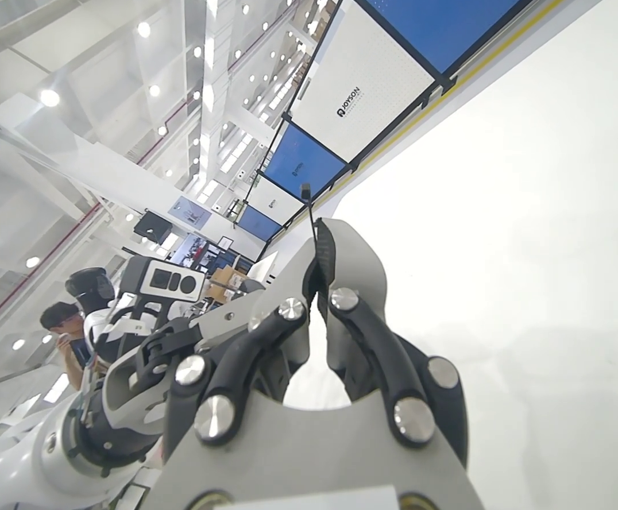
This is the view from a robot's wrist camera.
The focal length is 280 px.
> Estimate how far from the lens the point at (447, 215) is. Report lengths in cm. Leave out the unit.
28.8
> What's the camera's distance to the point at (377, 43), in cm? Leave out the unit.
198.4
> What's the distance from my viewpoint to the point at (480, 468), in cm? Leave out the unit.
14.8
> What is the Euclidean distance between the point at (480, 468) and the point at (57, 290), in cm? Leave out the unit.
846.7
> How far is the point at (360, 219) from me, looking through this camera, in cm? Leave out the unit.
51.4
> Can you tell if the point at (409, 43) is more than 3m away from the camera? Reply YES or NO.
NO
